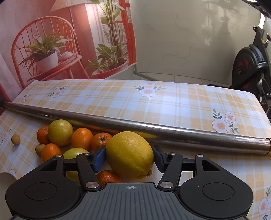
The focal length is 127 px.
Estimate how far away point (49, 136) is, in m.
0.184
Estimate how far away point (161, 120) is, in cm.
21.8
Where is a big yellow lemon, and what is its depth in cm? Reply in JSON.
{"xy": [130, 155], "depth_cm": 11.2}
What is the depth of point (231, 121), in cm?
19.0
